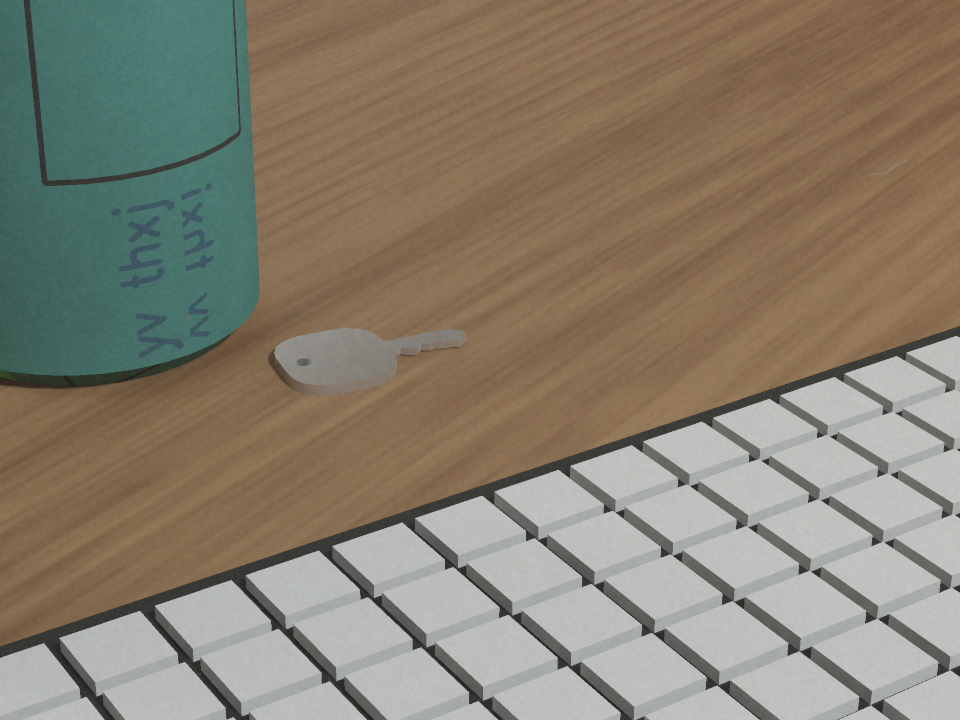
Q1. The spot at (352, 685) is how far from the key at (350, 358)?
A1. Somewhere around 15.1 cm.

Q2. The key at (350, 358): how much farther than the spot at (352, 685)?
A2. Roughly 13.9 cm.

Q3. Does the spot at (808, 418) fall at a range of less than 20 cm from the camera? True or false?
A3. false

